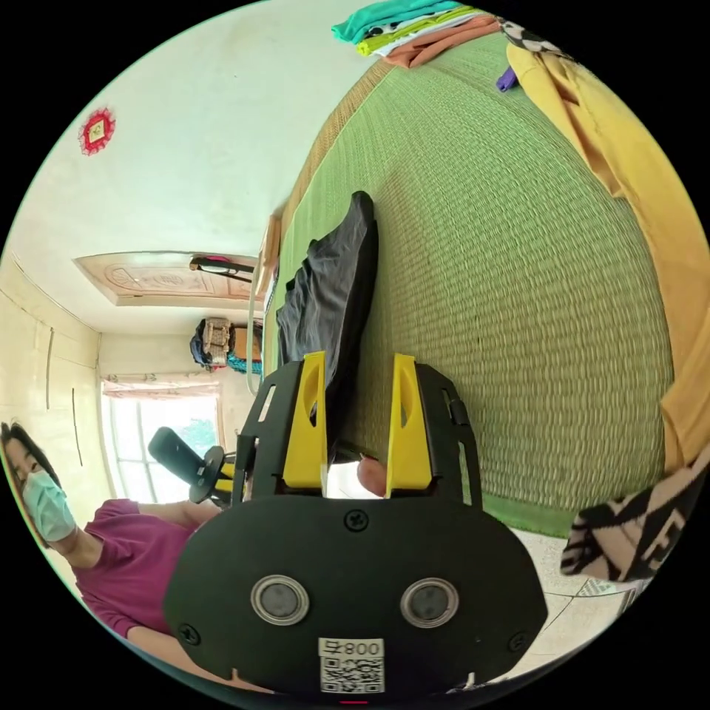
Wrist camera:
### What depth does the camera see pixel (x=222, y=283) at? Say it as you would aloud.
fifty-eight inches

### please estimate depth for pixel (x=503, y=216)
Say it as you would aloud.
three inches

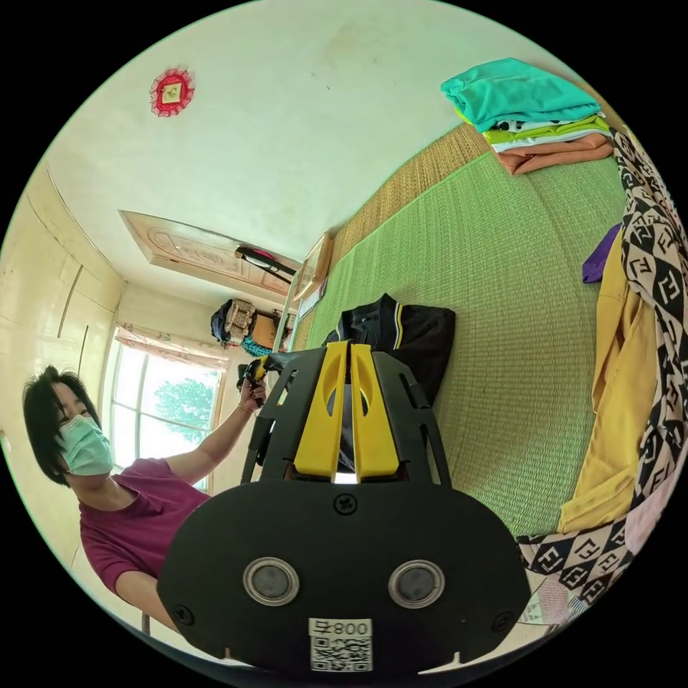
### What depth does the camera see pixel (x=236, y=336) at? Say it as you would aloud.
eighty-three inches

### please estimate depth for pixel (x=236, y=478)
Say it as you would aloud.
one hundred one inches

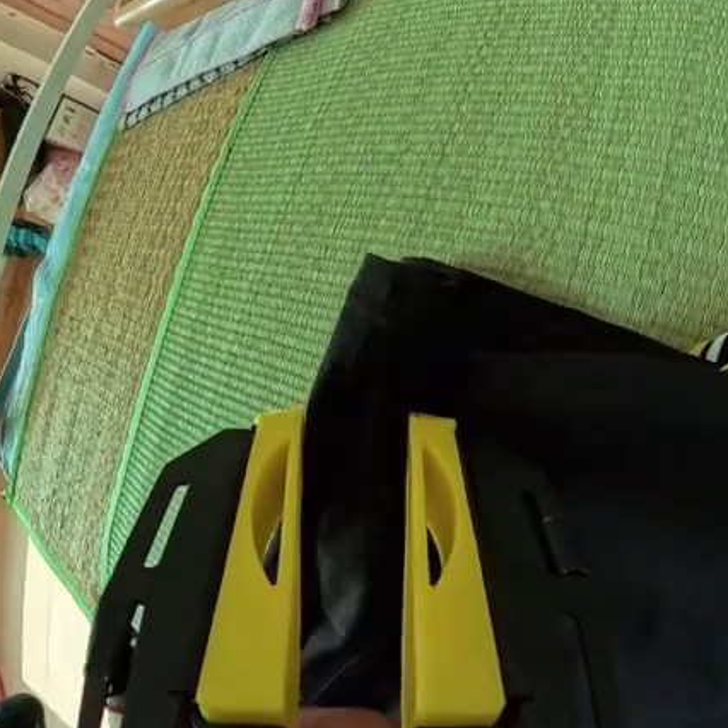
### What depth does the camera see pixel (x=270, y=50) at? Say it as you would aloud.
fourteen inches

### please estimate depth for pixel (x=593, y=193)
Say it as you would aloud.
eight inches

